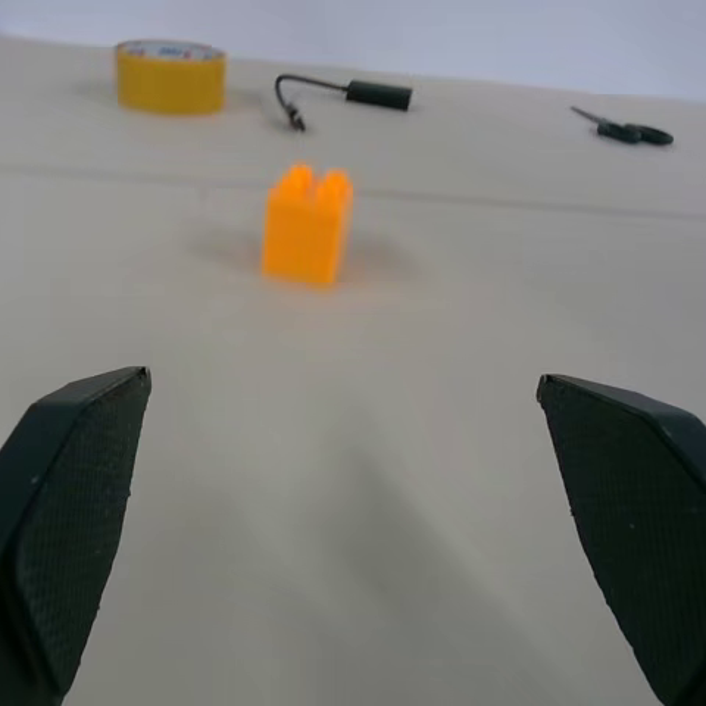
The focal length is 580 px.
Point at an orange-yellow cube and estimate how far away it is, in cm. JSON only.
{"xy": [308, 224], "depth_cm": 23.2}
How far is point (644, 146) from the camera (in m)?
0.520
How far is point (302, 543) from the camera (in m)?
0.131
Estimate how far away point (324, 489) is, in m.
0.146
